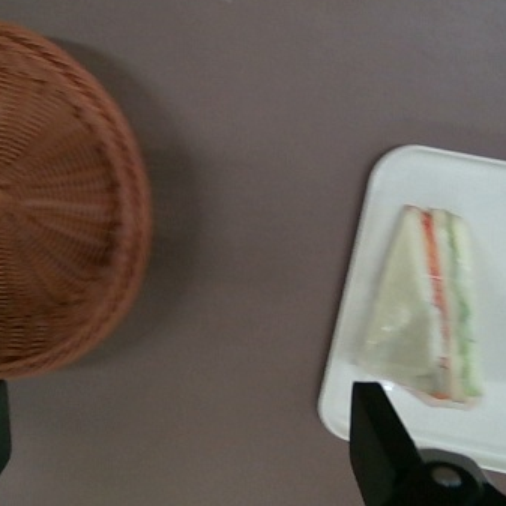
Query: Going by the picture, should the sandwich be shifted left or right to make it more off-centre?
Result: Right
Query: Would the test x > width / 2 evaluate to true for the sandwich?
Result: Yes
